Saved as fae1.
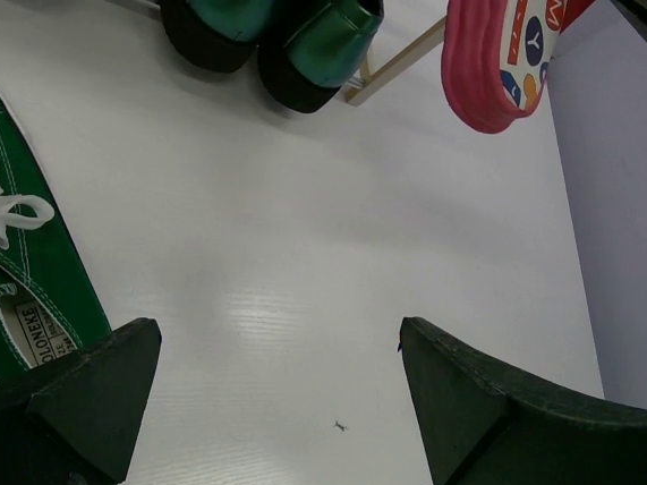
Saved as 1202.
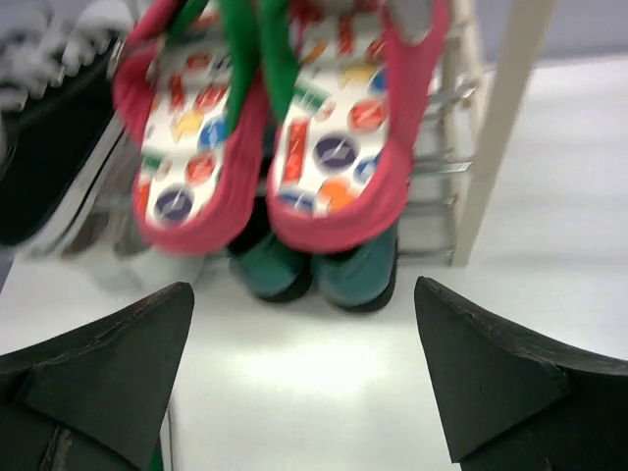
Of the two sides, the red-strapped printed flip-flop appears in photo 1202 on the left.
